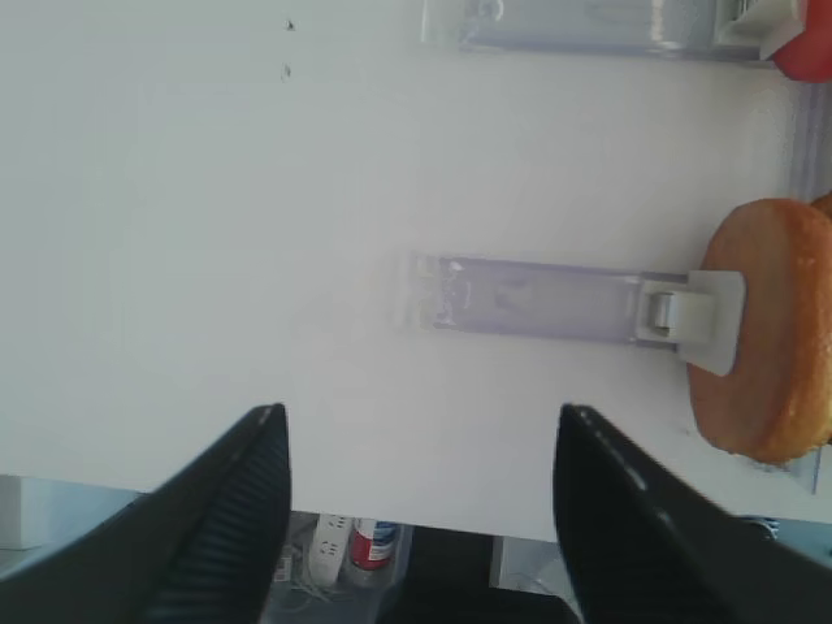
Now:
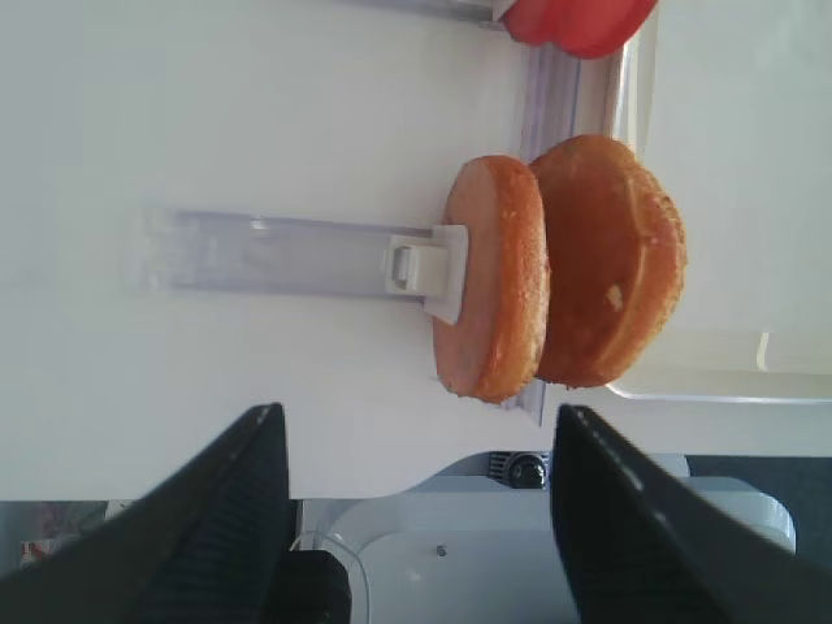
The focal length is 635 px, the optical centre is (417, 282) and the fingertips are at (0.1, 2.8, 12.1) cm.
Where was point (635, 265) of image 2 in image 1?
out of view
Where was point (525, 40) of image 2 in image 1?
[804, 79]
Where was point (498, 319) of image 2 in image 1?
[792, 373]
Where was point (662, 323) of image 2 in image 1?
out of view
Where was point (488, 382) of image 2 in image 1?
[775, 441]
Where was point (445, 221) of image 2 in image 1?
[707, 267]
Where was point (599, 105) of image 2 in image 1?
out of view
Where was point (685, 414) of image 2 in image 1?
out of view
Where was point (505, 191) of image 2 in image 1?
[798, 237]
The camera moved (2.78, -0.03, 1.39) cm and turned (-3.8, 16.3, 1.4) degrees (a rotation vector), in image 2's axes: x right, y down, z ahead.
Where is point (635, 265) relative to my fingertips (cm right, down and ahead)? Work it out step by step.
Match in image 1: out of view, so can't triangulate
Depth: about 20.9 cm
Right of the camera = (x - centre x) * depth / focal length = (635 - 417) * 20.9 / 635 = 7.2 cm
Down from the camera = (y - centre y) * depth / focal length = (265 - 282) * 20.9 / 635 = -0.6 cm
Offset = (right, down, depth) - fingertips = (7.2, -0.6, 20.9) - (0.1, 2.8, 12.1) = (7.1, -3.4, 8.8) cm
Between the fingers? no
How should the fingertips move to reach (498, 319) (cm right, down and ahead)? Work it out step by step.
Match in image 1: (792, 373)
Lens distortion: small
Without the rotation = (792, 373) rotated by (3.8, -16.3, -1.4) degrees = (578, 316)
Shift in x = 578 - 498 = 80 px
Pixels from centre = 578 - 417 = 161 px
Depth = (focal length * move right - pixels from centre * move ahead) / shift = (635 * 2.78 - 161 * 1.39) / 80 = (1765.3 - 223.79) / 80 = 1541.51 / 80 = 19.3 cm
Right of the camera = (x - centre x) * depth / focal length = (498 - 417) * 19.3 / 635 = 2.5 cm
Down from the camera = (y - centre y) * depth / focal length = (319 - 282) * 19.3 / 635 = 1.1 cm
Offset = (right, down, depth) - fingertips = (2.5, 1.1, 19.3) - (0.1, 2.8, 12.1) = (2.4, -1.7, 7.2) cm
Between the fingers? no
